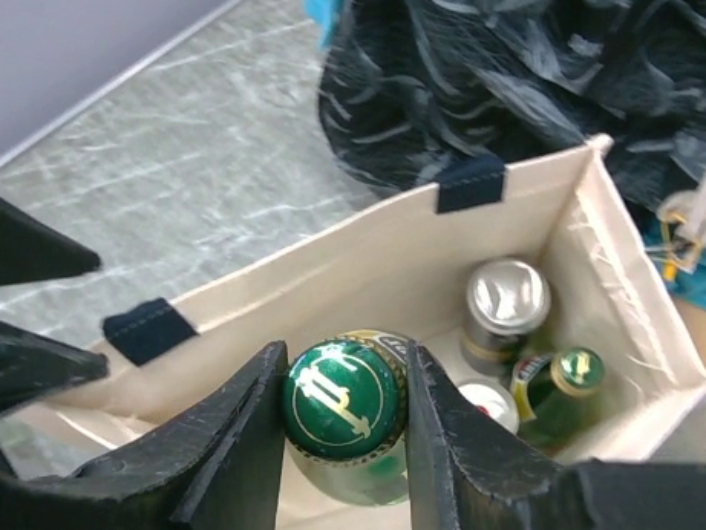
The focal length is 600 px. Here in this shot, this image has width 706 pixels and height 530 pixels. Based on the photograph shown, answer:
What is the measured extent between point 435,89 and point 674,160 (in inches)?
7.16

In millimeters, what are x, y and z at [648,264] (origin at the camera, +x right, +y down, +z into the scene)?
(144, 0, 289)

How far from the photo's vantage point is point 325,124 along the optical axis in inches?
20.93

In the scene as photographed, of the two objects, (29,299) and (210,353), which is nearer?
(210,353)

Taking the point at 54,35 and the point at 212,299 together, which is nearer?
the point at 212,299

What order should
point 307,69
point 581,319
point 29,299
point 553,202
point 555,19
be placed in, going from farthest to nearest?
point 307,69, point 29,299, point 581,319, point 553,202, point 555,19

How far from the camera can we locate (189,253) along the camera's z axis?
0.600m

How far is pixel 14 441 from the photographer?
0.544 m

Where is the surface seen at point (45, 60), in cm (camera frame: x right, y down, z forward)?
(-32.8, -21.8, 65.0)

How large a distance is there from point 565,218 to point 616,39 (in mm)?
106

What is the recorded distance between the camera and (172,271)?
594 millimetres

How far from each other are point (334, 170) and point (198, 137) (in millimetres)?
155

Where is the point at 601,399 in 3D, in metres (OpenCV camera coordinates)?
(0.157, 0.085, 0.374)

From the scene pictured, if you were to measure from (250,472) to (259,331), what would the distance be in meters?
0.283

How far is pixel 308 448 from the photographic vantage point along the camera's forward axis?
8.3 centimetres

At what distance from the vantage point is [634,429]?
0.931 ft

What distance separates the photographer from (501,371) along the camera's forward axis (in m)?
0.494

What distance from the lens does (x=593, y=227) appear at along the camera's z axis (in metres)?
0.328

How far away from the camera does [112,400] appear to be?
326 millimetres

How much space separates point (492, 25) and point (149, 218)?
41.4 cm

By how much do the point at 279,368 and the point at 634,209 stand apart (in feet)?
1.524

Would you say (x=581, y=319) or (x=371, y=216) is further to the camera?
(x=581, y=319)

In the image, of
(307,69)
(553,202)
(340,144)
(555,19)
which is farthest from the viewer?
(307,69)
